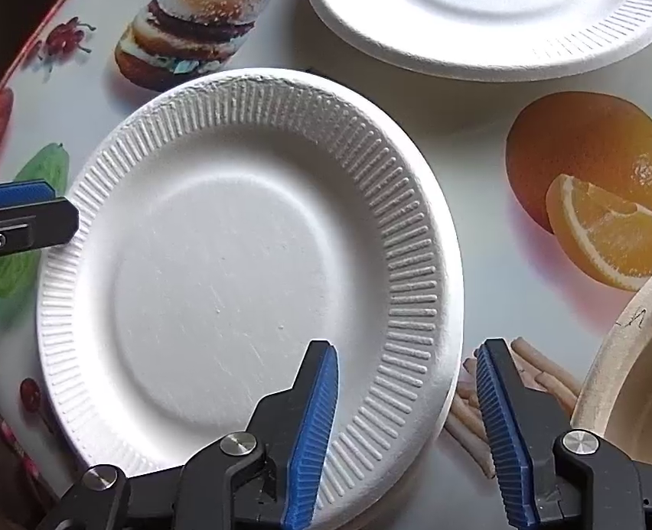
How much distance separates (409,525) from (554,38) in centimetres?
18.3

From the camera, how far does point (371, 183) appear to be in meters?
0.15

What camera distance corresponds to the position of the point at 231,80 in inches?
6.84

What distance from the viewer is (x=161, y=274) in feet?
0.58

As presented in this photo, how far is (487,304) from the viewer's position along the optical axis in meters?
0.15

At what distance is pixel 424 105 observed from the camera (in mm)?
171

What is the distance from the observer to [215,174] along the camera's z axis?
0.18m

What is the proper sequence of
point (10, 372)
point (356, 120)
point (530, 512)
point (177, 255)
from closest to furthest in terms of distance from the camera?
1. point (530, 512)
2. point (356, 120)
3. point (177, 255)
4. point (10, 372)

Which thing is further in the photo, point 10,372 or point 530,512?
point 10,372

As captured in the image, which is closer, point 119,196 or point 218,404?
point 218,404

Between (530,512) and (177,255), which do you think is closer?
(530,512)

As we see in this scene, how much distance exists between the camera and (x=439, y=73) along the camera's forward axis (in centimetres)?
15.3

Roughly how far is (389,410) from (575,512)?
0.250 feet

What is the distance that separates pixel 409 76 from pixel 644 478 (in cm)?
16.3

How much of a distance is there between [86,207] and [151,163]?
0.04 metres

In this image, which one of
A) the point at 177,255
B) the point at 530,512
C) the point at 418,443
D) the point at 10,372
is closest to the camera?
the point at 530,512

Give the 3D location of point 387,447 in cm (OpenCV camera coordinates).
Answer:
(1.7, 5.4, 13.0)

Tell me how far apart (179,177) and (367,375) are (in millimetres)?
108

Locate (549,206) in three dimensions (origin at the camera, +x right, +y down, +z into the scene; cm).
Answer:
(7.7, -2.0, 14.9)

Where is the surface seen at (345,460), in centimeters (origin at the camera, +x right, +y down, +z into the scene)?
(0.4, 6.0, 13.5)

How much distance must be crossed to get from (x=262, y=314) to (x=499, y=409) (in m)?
0.09

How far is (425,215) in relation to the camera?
0.458 ft

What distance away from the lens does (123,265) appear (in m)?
0.18
